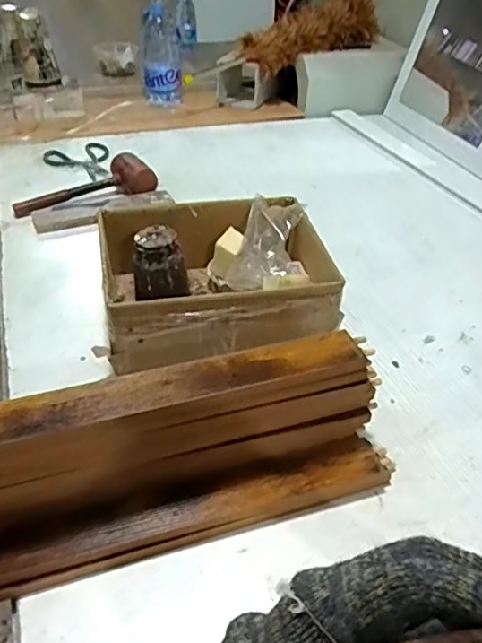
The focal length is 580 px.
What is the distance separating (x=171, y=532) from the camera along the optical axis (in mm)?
585

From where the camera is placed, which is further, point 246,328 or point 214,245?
point 214,245

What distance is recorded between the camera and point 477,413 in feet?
2.491

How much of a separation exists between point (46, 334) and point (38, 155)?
64.4 cm

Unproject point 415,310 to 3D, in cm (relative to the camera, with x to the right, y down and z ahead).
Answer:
(28.1, -1.7, 92.9)

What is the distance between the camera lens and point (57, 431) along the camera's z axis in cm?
52.7

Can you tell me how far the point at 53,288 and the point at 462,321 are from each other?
26.21 inches

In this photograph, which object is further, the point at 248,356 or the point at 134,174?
the point at 134,174

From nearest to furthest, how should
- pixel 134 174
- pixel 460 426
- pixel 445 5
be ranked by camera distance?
pixel 460 426 < pixel 134 174 < pixel 445 5

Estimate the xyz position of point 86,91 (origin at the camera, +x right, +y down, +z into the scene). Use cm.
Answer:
(-42.7, -63.4, 163.1)

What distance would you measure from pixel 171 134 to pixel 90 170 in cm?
29.4

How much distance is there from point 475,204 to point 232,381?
0.916m

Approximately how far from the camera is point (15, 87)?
58.24 inches

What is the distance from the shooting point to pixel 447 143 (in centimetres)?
143.7

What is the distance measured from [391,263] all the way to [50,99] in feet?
3.179

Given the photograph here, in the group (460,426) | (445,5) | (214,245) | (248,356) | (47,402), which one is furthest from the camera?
(445,5)

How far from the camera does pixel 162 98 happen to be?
159.3 cm

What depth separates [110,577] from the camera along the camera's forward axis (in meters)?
0.569

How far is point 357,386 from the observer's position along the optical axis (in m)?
0.623

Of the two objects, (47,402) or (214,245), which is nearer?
(47,402)

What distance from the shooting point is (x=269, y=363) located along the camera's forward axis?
0.597 metres

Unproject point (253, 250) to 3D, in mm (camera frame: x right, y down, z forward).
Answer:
(19, -108, 887)

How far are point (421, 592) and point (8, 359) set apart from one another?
70.8 centimetres
